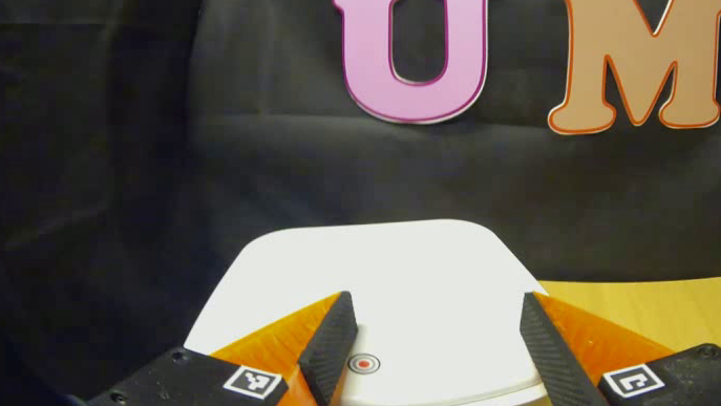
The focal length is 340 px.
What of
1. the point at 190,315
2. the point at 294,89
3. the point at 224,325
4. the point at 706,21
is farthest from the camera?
the point at 190,315

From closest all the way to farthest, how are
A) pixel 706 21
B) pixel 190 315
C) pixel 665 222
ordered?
pixel 706 21, pixel 665 222, pixel 190 315

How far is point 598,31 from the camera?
0.320 metres

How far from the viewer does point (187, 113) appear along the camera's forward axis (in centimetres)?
76.1

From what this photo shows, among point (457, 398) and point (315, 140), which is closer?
point (457, 398)

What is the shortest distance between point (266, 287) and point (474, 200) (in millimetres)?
440

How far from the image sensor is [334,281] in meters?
0.209

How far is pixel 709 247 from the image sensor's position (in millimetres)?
354

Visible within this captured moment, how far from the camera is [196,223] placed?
33.21 inches

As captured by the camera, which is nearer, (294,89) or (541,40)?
(541,40)

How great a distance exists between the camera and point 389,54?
51.5cm

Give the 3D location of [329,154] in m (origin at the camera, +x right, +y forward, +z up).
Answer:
(-0.064, 0.653, 0.106)

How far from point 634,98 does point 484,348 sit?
0.471 metres

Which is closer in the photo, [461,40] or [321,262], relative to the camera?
[321,262]

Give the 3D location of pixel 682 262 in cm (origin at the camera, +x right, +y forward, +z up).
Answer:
(58.4, 39.9, -16.8)

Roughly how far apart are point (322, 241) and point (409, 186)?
36.8 centimetres

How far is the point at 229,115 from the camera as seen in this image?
2.404ft

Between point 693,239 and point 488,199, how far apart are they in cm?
41.7

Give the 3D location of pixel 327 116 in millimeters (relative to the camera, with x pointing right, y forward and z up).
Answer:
(-67, 622, 184)

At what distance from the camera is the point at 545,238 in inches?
20.62

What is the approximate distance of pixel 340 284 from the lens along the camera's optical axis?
20.6cm

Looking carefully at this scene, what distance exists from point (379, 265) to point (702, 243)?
2.020ft

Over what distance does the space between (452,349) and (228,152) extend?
0.763m
